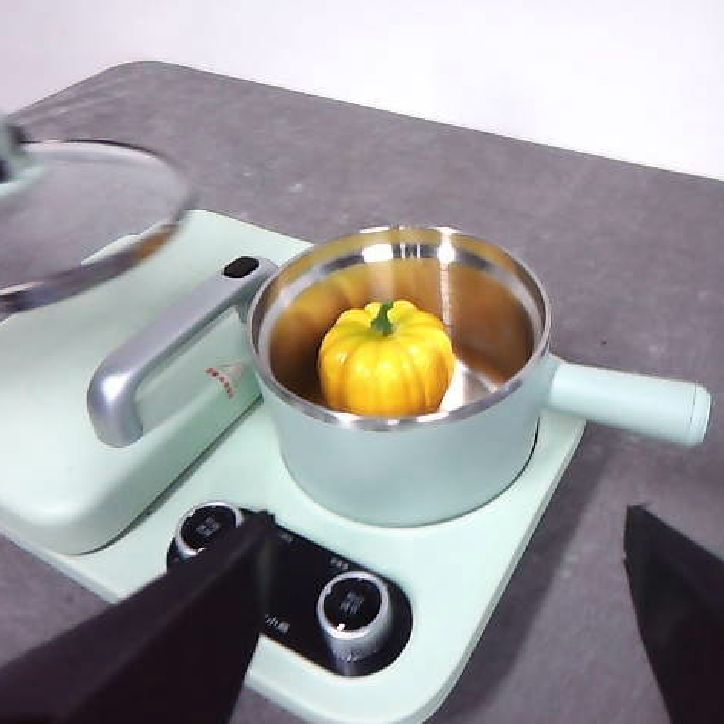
L/R of the pumpkin w.r.t. gripper - left
fingertip advance needed to reach the pumpkin - 0.255 m
